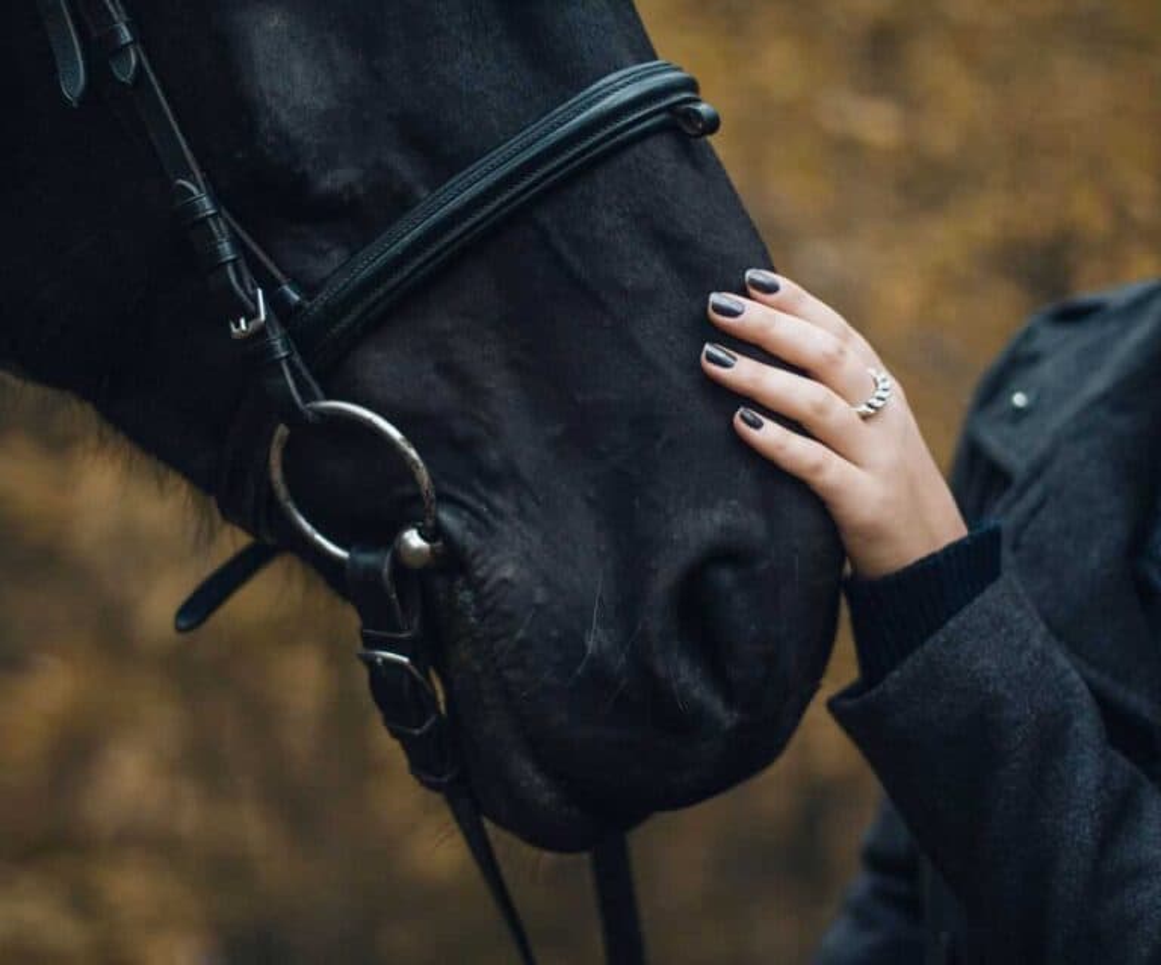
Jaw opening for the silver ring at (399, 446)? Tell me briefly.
Around 8 centimeters across.
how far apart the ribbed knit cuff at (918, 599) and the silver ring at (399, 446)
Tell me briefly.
About 24 centimeters.
